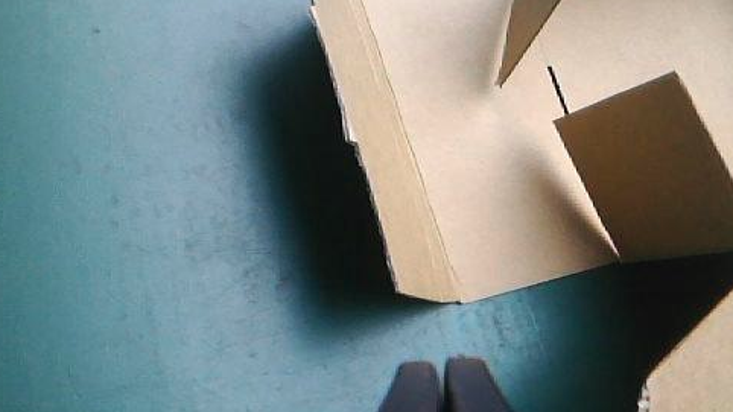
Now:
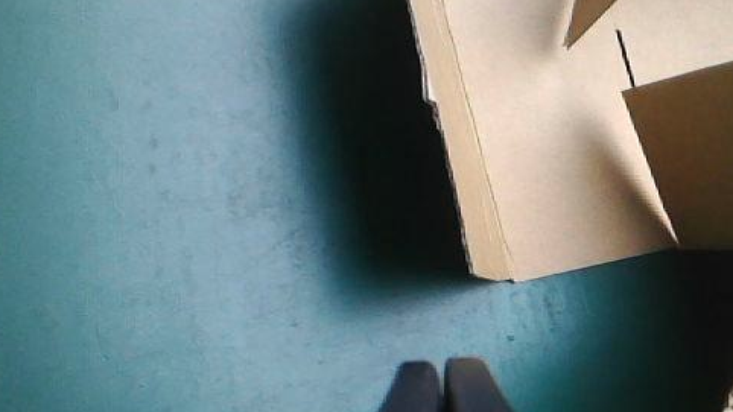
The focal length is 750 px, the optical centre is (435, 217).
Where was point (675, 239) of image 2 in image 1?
[617, 253]
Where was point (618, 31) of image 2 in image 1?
[549, 67]
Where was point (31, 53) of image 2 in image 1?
[1, 131]
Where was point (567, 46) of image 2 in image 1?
[500, 84]
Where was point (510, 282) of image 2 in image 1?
[457, 303]
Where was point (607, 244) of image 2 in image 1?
[551, 262]
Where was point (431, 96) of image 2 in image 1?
[352, 137]
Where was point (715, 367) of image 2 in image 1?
hidden
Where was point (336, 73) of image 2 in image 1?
[283, 126]
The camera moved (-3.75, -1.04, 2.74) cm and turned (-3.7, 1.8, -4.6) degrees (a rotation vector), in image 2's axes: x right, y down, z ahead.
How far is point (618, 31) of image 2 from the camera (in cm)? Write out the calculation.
Match in image 1: (549, 67)
Lens distortion: small
Without the rotation = (549, 67) rotated by (3.7, -1.8, 4.6) degrees = (540, 26)
Parallax in x = 540 - 618 = -78 px
Pixels from centre = 540 - 435 = 105 px
Depth = (focal length * move right - pixels from centre * move ahead) / parallax = (750 * (-3.75) - 105 * 2.74) / (-78) = (-2812.5 - 287.7) / (-78) = -3100.2 / (-78) = 39.7 cm
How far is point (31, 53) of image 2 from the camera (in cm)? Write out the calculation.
Match in image 1: (1, 131)
Lens distortion: small
Without the rotation = (1, 131) rotated by (3.7, -1.8, 4.6) degrees = (-26, 43)
Parallax in x = -26 - 31 = -57 px
Pixels from centre = -26 - 435 = -461 px
Depth = (focal length * move right - pixels from centre * move ahead) / parallax = (750 * (-3.75) - (-461) * 2.74) / (-57) = (-2812.5 - (-1263.14)) / (-57) = -1549.36 / (-57) = 27.2 cm
